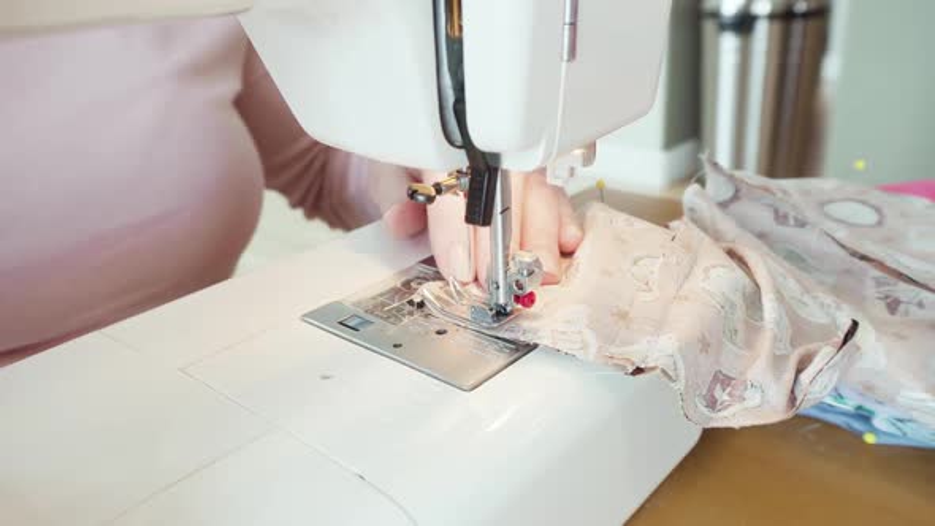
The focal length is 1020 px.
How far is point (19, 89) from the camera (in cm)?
51.8
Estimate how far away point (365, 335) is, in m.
0.424
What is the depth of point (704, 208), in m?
0.486
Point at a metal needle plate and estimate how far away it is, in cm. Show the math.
Location: (417, 331)
Opposite edges: (311, 311), (509, 365)
Size in the image = √((509 − 311)² + (365 − 311)²) = 205 px
Real size ≈ 8.5 cm
Distance = focal length × real size ÷ size in the image = 1020 × 8.5 ÷ 205 = 42.3 cm
